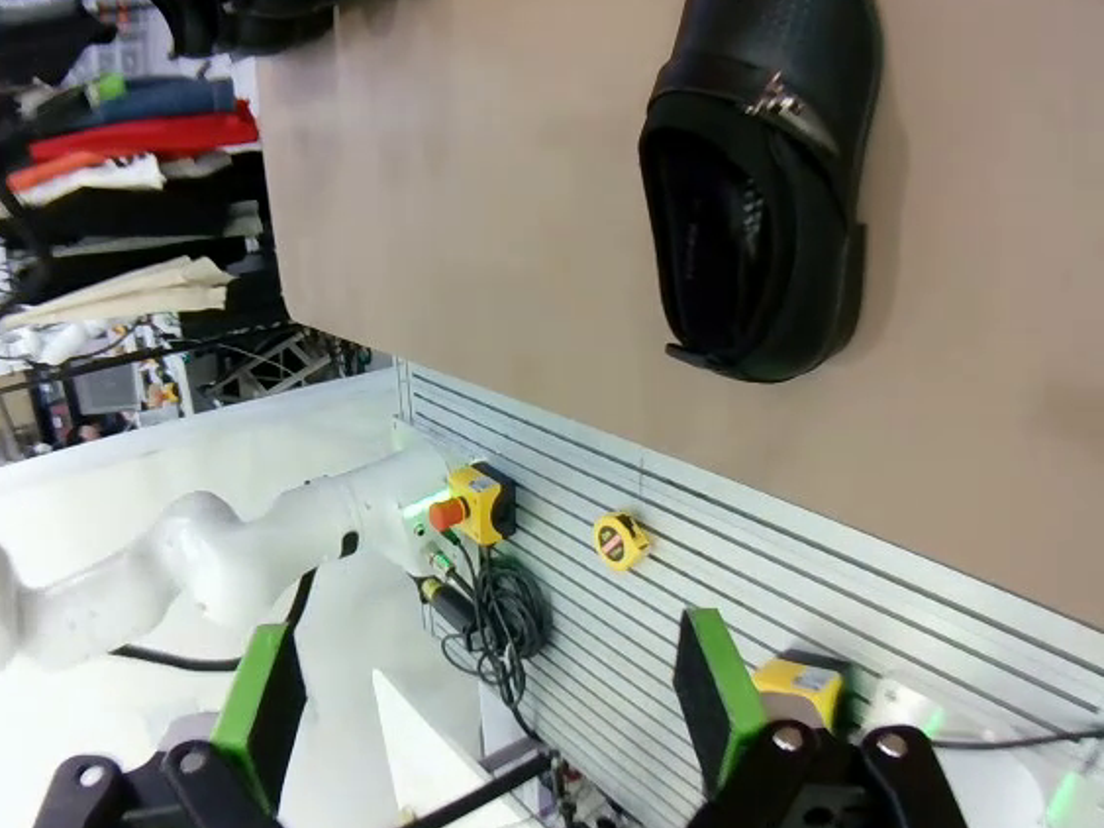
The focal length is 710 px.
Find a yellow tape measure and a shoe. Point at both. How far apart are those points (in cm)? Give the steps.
Yellow tape measure: pixel (622, 542), depth ≈ 70.4 cm
Shoe: pixel (753, 140), depth ≈ 25.2 cm
Offset across the image ≈ 23.4 cm
Depth offset = 70.4 − 25.2 = 45.2 cm
Total distance = √(offset across the image² + depth offset²) = √(23.4² + 45.2²) = 50.9 cm
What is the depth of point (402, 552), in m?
0.987
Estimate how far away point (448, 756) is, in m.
1.034
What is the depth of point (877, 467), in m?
0.329
